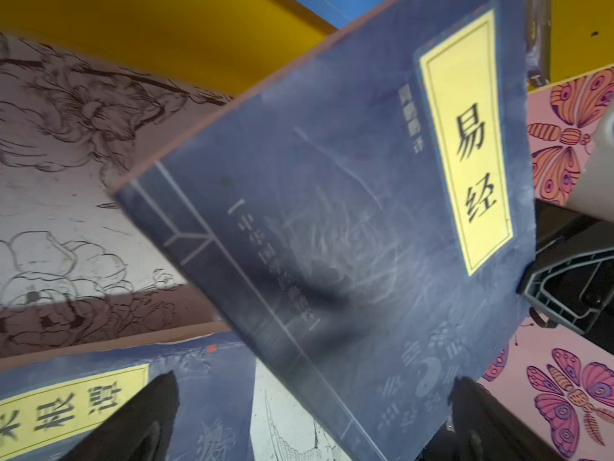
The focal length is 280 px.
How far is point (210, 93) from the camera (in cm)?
27.6
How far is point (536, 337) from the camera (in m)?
0.642
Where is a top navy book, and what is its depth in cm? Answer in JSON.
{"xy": [341, 204], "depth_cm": 8.4}
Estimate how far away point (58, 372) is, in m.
0.159
